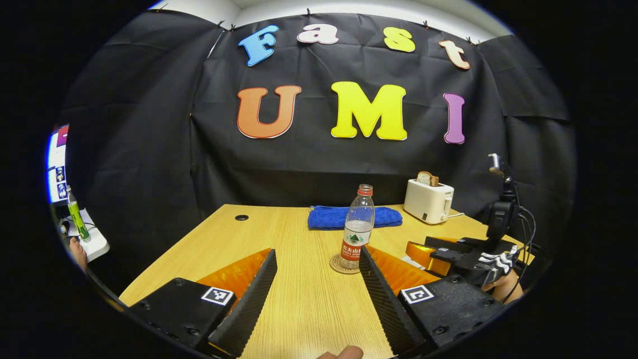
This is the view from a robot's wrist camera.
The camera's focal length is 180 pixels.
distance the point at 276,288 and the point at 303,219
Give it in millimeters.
364 mm
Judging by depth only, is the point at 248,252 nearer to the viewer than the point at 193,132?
Yes
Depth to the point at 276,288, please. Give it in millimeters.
290 mm
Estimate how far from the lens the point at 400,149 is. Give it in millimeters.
724 mm
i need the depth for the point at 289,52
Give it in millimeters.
646 mm
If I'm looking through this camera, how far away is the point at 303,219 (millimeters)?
644 mm
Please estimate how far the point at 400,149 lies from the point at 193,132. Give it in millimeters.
976 mm
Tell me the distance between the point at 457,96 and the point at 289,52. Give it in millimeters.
864 mm
